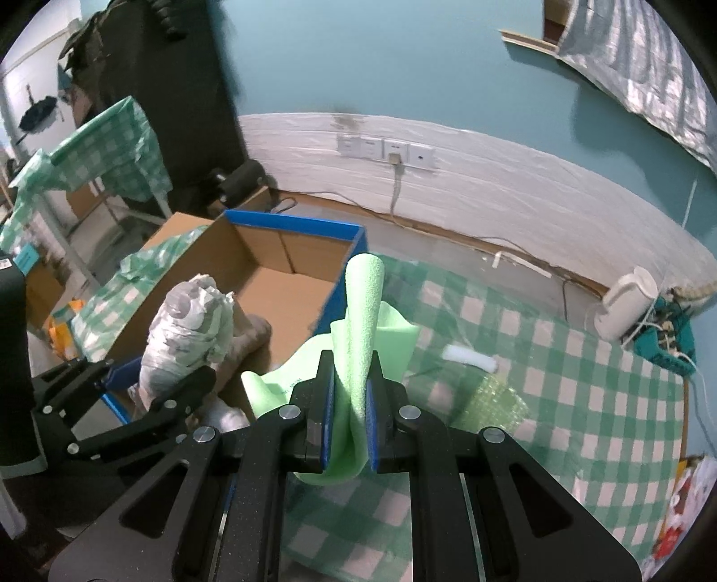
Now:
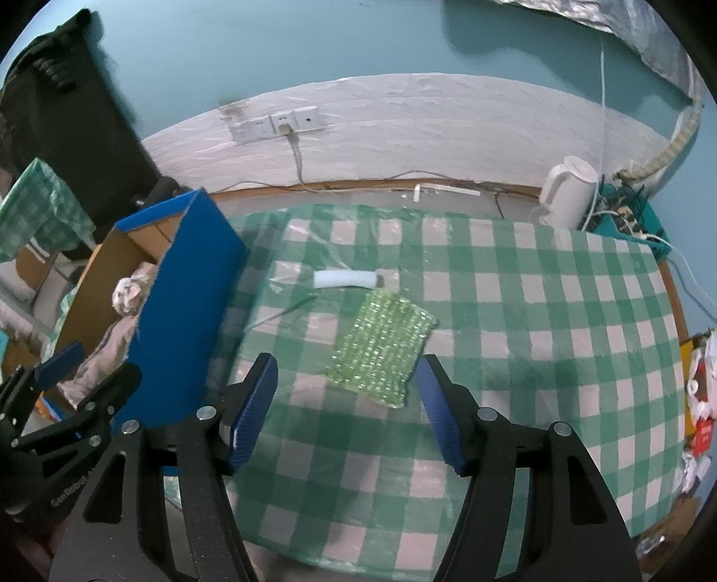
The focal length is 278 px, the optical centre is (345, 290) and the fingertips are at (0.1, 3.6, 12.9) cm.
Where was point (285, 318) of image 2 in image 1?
[413, 381]
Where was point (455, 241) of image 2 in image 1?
[555, 345]
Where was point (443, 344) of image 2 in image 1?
[528, 431]
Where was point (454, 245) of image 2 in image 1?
[554, 349]
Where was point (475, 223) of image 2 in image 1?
[572, 333]
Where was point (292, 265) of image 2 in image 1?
[425, 329]
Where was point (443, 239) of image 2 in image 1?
[547, 341]
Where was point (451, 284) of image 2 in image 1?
[543, 382]
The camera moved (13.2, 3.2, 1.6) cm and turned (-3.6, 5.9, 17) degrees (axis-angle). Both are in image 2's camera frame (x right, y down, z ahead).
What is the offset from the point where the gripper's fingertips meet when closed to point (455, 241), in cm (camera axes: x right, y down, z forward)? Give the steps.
In image 1: (555, 345)
Lens distortion: too large to triangulate
Depth ~ 31.0 cm
Right of the camera ~ 13.2 cm
Down from the camera ~ -5.8 cm
Offset = (right, down, depth) - fingertips = (13.2, -5.8, 31.0) - (0.1, 3.6, 12.9) = (13.1, -9.4, 18.1) cm
Between the fingers? no
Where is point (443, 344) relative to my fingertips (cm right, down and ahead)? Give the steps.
In image 1: (528, 431)
Lens distortion: too large to triangulate
Depth ~ 26.4 cm
Right of the camera ~ 9.8 cm
Down from the camera ~ 5.4 cm
Offset = (right, down, depth) - fingertips = (9.8, 5.4, 26.4) - (0.1, 3.6, 12.9) = (9.7, 1.8, 13.5) cm
Between the fingers? no
